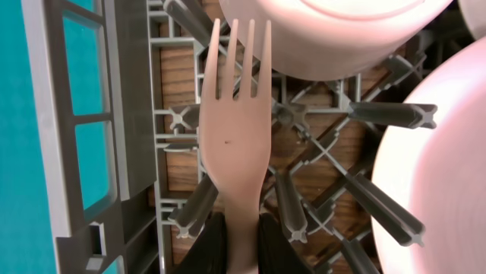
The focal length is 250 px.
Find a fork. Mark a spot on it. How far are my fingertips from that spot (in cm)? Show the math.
Where the fingertips would meet: pixel (240, 226), depth ≈ 9.5 cm
Fork: pixel (235, 118), depth ≈ 8.5 cm
Forward = object depth − fingertip depth = 8.5 − 9.5 = -1.0 cm
Right of the fingertips ≈ -0.2 cm
Down from the fingertips ≈ -4.1 cm
Total distance = √(forward² + right² + down²) = √((-1.0)² + (-0.2)² + (-4.1)²) = 4.2 cm
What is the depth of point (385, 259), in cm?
15.8
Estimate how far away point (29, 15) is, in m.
0.099
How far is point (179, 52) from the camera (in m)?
0.192
